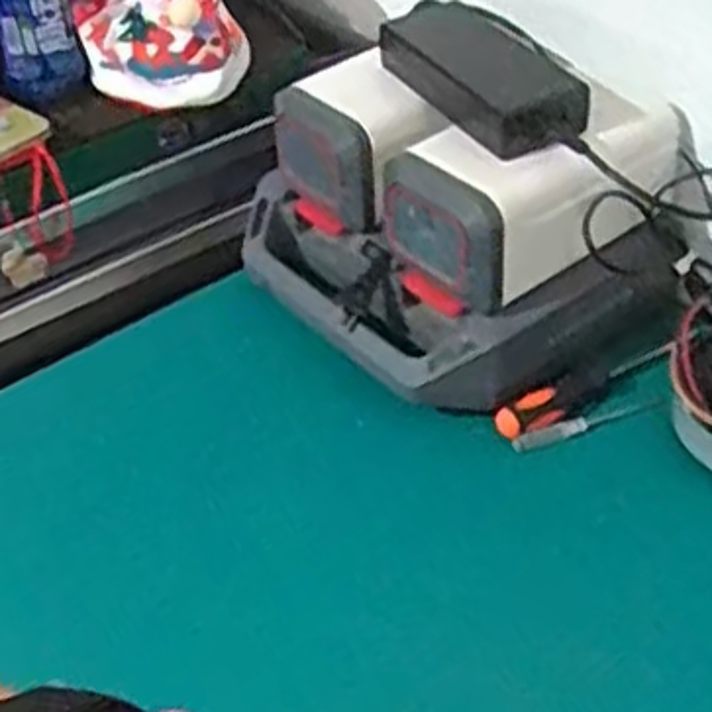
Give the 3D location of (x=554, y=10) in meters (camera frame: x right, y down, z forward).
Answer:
(0.155, -0.271, 0.922)

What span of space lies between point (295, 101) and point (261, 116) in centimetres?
10.2

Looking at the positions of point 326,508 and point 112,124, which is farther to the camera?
point 112,124

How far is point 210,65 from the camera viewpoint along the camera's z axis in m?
0.929

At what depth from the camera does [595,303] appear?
32.62 inches

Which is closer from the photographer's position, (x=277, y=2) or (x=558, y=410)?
(x=558, y=410)

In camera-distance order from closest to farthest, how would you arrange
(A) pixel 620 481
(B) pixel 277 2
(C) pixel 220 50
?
1. (A) pixel 620 481
2. (C) pixel 220 50
3. (B) pixel 277 2

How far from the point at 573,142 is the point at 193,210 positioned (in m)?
0.360

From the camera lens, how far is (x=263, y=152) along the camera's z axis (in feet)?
3.265

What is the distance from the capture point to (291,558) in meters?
0.854

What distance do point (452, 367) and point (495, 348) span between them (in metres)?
0.032

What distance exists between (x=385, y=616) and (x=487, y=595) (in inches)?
2.93

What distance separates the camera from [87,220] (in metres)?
0.956

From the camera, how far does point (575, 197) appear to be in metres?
0.799

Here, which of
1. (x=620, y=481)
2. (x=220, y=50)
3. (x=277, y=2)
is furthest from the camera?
(x=277, y=2)

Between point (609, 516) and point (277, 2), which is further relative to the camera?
point (277, 2)

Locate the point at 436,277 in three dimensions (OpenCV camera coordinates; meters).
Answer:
(0.055, -0.054, 0.814)

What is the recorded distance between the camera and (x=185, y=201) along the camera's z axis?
996mm

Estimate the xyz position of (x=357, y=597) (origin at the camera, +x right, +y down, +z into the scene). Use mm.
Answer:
(1, 174, 854)

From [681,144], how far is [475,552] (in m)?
0.326

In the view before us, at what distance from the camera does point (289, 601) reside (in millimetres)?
857

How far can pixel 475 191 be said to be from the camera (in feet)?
2.573

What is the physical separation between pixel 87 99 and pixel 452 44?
304 millimetres
